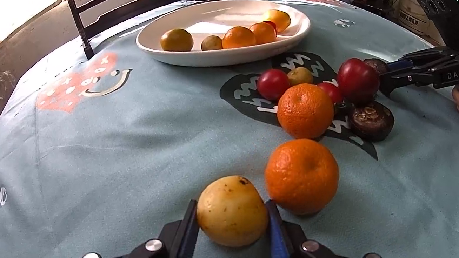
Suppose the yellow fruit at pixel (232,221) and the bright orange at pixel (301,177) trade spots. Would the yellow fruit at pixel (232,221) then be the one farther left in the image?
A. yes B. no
B. no
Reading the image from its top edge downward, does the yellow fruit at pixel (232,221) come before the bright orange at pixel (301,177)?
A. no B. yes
A. no
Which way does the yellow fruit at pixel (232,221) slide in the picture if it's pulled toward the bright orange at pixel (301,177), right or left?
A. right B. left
A. right
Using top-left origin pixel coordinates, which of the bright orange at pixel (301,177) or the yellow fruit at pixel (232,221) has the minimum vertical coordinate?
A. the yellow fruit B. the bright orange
B. the bright orange
